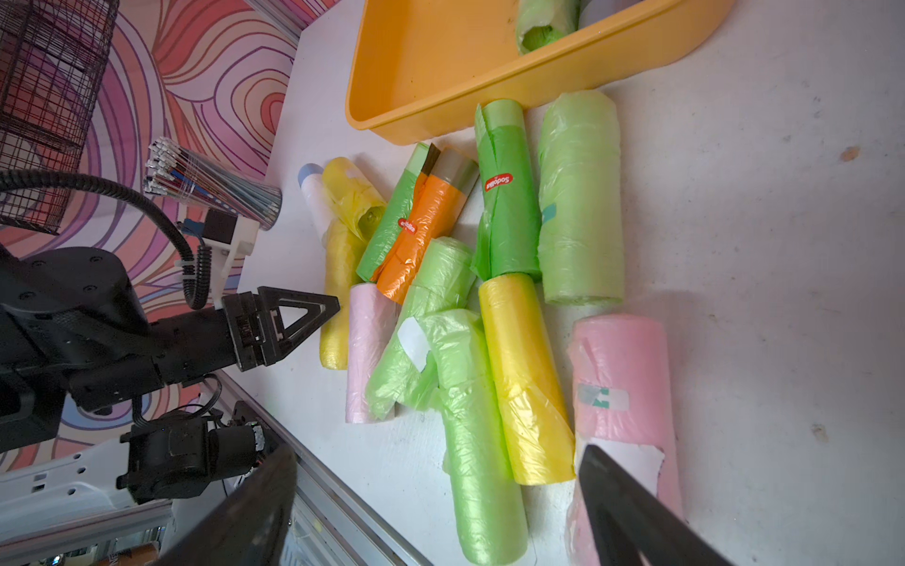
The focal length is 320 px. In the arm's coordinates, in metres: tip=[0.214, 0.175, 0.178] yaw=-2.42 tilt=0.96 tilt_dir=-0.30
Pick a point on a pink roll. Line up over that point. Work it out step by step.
Pink roll: at (617, 348)
Spot straight below the gripper: (572, 427)
Error right in the image: about 0.036 m
Error up in the image: about 0.042 m
Image right, in the arm's axes = (cos(yaw), sin(yaw)) = (cos(-2.42), sin(-2.42)) = (-0.751, -0.661)
Image up, in the arm's axes = (-sin(yaw), cos(yaw)) = (0.661, -0.751)
Move = error right * image right + error up * image up = 0.036 * (-0.751, -0.661) + 0.042 * (0.661, -0.751) = (0.001, -0.055) m
New position = tip + move = (0.214, 0.175) + (0.001, -0.055) = (0.215, 0.120) m
Distance to move = sqrt(0.001^2 + (-0.055)^2) = 0.055 m
Lined up before the move (within 0.02 m)? 0.055 >= 0.02, so no
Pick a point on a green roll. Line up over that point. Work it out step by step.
Green roll: at (580, 246)
Spot straight below the gripper: (572, 427)
Error right in the image: about 0.022 m
Error up in the image: about 0.104 m
Image right, in the arm's axes = (cos(yaw), sin(yaw)) = (cos(-2.42), sin(-2.42)) = (-0.751, -0.661)
Image up, in the arm's axes = (-sin(yaw), cos(yaw)) = (0.661, -0.751)
Move = error right * image right + error up * image up = 0.022 * (-0.751, -0.661) + 0.104 * (0.661, -0.751) = (0.052, -0.093) m
New position = tip + move = (0.214, 0.175) + (0.052, -0.093) = (0.266, 0.082) m
Distance to move = sqrt(0.052^2 + (-0.093)^2) = 0.107 m
Lined up before the move (within 0.02 m)? 0.107 >= 0.02, so no
